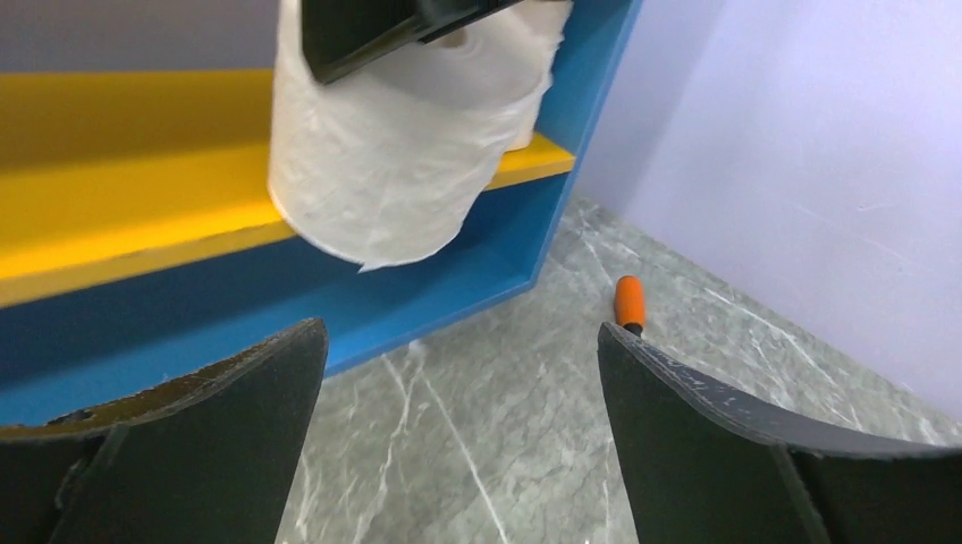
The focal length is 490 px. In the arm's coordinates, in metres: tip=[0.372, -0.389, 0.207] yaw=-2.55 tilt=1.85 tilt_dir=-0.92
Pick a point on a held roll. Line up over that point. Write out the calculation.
Held roll: pixel (386, 146)
Spot straight below the gripper: below the picture
Error right in the picture ≈ -0.038 m
Error up in the picture ≈ 0.071 m
Picture right, in the arm's axes = (cos(yaw), sin(yaw)) = (cos(-2.55), sin(-2.55)) = (-0.830, -0.558)
Picture up, in the arm's axes = (-sin(yaw), cos(yaw)) = (0.558, -0.830)
Move = error right · picture right + error up · picture up = -0.038 · (-0.830, -0.558) + 0.071 · (0.558, -0.830) = (0.071, -0.038) m
Goal = tip + move = (0.372, -0.389) + (0.071, -0.038) = (0.443, -0.427) m
Length of the move = √(0.071² + (-0.038)²) = 0.081 m
Lined up before moving (within 0.02 m)? 0.081 ≥ 0.02, so no
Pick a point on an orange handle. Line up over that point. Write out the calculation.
Orange handle: pixel (630, 300)
Spot straight below the gripper: below the picture
Error right in the picture ≈ 0.183 m
Error up in the picture ≈ 0.259 m
Picture right, in the arm's axes = (cos(yaw), sin(yaw)) = (cos(-2.55), sin(-2.55)) = (-0.830, -0.558)
Picture up, in the arm's axes = (-sin(yaw), cos(yaw)) = (0.558, -0.830)
Move = error right · picture right + error up · picture up = 0.183 · (-0.830, -0.558) + 0.259 · (0.558, -0.830) = (-0.007, -0.317) m
Goal = tip + move = (0.372, -0.389) + (-0.007, -0.317) = (0.365, -0.706) m
Length of the move = √((-0.007)² + (-0.317)²) = 0.317 m
Lined up before moving (within 0.02 m)? 0.317 ≥ 0.02, so no
